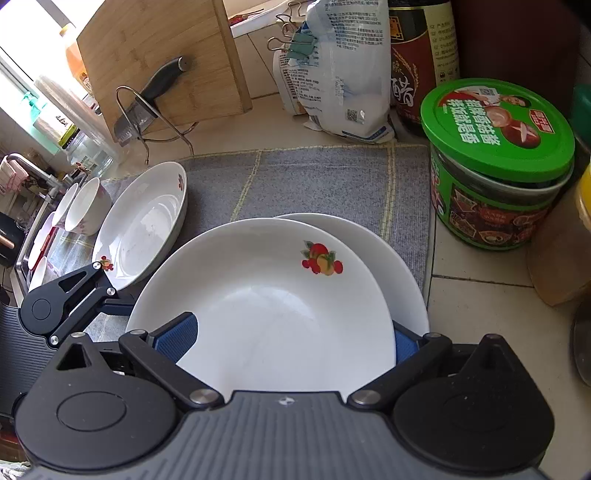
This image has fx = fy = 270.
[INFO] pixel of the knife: 162,79
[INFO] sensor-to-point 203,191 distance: 30.5 centimetres
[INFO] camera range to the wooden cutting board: 24.9 centimetres
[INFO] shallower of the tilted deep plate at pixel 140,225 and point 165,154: The tilted deep plate at pixel 140,225
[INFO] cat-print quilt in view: No
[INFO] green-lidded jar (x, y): 495,163
